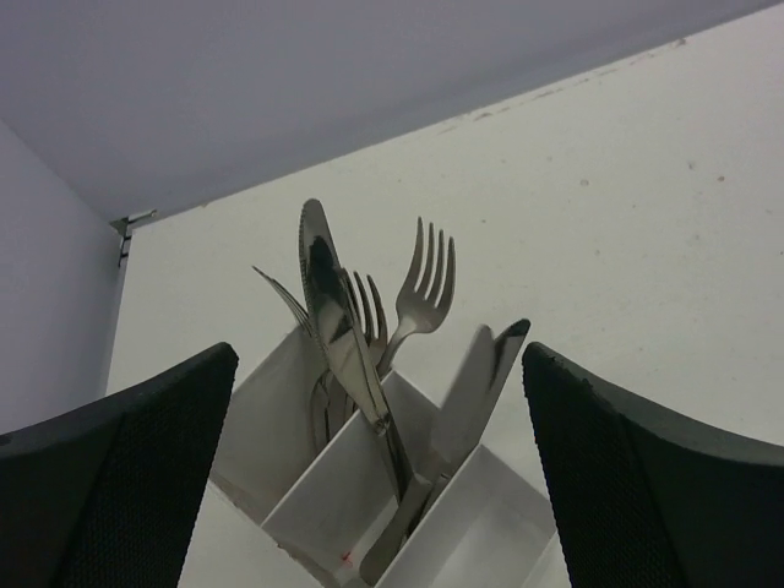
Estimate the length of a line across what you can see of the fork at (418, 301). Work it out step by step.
Physical size ≈ 2.4 cm
Opposite edges: (399, 296), (448, 310)
Apparent size = √((448 - 399)² + (310 - 296)²) = 51 px
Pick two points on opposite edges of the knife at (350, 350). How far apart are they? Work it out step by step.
Physical size ≈ 1.9 cm
Opposite edges: (326, 359), (367, 345)
Apparent size = √((367 - 326)² + (359 - 345)²) = 43 px
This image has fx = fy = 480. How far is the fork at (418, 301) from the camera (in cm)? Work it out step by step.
Depth = focal length × physical size / apparent size = 480 × 2.4 / 51 = 22.6 cm
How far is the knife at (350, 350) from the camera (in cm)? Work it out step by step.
Depth = focal length × physical size / apparent size = 480 × 1.9 / 43 = 21.2 cm
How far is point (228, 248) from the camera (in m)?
0.49
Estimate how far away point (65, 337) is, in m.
0.47
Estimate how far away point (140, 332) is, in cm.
45.4
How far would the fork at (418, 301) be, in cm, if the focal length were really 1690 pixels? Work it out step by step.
Depth = focal length × physical size / apparent size = 1690 × 2.4 / 51 = 79.5 cm
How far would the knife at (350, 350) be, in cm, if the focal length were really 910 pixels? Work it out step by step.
Depth = focal length × physical size / apparent size = 910 × 1.9 / 43 = 40.2 cm
